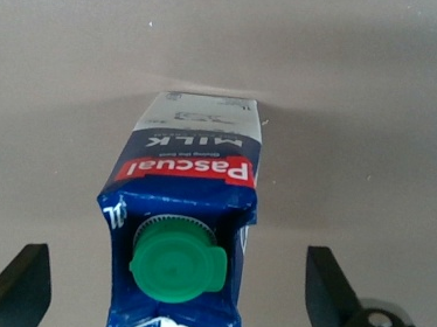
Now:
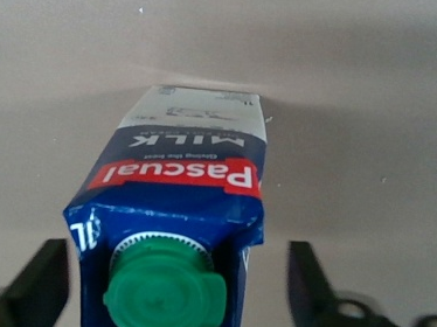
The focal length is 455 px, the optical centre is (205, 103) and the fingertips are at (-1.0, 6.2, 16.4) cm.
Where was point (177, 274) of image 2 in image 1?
[188, 247]
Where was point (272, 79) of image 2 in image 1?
[269, 86]
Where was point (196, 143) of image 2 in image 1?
[202, 143]
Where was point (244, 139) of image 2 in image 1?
[242, 140]
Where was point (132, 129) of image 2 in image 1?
[147, 131]
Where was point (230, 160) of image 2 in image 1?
[230, 158]
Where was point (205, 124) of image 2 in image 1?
[208, 127]
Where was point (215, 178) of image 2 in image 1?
[218, 172]
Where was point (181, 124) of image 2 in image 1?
[188, 127]
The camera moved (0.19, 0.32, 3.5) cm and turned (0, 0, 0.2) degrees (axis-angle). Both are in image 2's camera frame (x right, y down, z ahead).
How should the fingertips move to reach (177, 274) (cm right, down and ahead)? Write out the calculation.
Match in image 1: (188, 247)
Lens distortion: small
Without the rotation = (188, 247) rotated by (0, 0, -0.2) degrees = (189, 247)
Parallax in y = 247 - 274 = -27 px
Pixels from centre = 247 - 103 = 144 px
Depth = (focal length * move down - pixels from centre * move ahead) / parallax = (455 * 0.32 - 144 * 3.5) / (-27) = (145.6 - 504) / (-27) = -358.4 / (-27) = 13.3 cm
Right of the camera = (x - centre x) * depth / focal length = (177 - 205) * 13.3 / 455 = -0.8 cm
Down from the camera = (y - centre y) * depth / focal length = (274 - 103) * 13.3 / 455 = 5.0 cm
From the fingertips = (right, down, depth) - fingertips = (-0.8, 5.0, 13.3) - (-1.0, 6.2, 16.4) = (0.2, -1.2, -3.1) cm
Would the fingertips close on that exact spot? maybe
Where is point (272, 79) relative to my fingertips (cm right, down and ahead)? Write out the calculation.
Match in image 1: (269, 86)
Lens distortion: small
Without the rotation = (269, 86) rotated by (0, 0, -0.2) degrees = (269, 86)
Parallax in y = 86 - 79 = 7 px, too small to triangulate
Depth ~ 31.4 cm
Right of the camera = (x - centre x) * depth / focal length = (272 - 205) * 31.4 / 455 = 4.6 cm
Down from the camera = (y - centre y) * depth / focal length = (79 - 103) * 31.4 / 455 = -1.7 cm
From the fingertips = (right, down, depth) - fingertips = (4.6, -1.7, 31.4) - (-1.0, 6.2, 16.4) = (5.6, -7.9, 15.0) cm
Would the fingertips close on that exact spot? no
